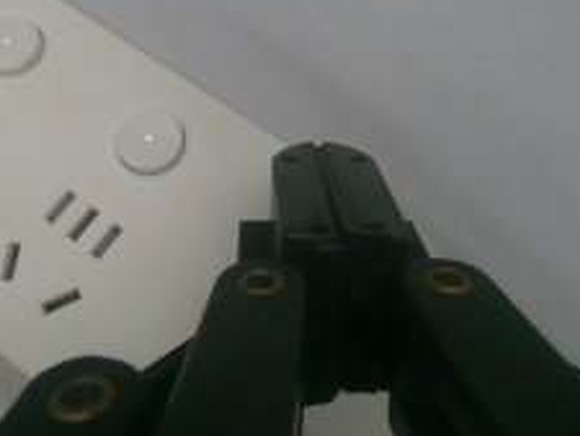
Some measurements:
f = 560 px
**Mirror the photo across its vertical centre line. From the power strip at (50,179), which way is the round button at (150,143) now, left or right?
[A] left
[B] right**
[A] left

**Would the power strip sit on the right once the photo is rotated through 180 degrees?
[A] no
[B] yes**
[B] yes

**Would a gripper nudging the round button at (150,143) straight to the image's vertical midline push it left or right?
[A] right
[B] left**
[A] right

